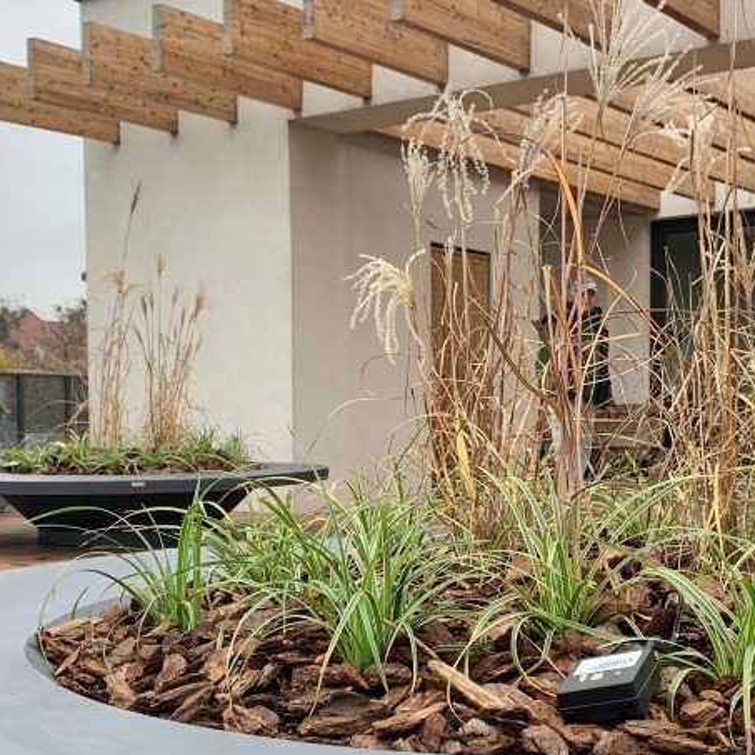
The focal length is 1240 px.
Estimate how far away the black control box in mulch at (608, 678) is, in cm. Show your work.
Opposite edges: (556, 702), (660, 675)
Physical size ≈ 12.2 cm
Size in pixels = sqrt((660 - 556)^2 + (702 - 675)^2) = 107 px
Depth = focal length * physical size / size in pixels = 1240 * 12.2 / 107 = 141.4 cm
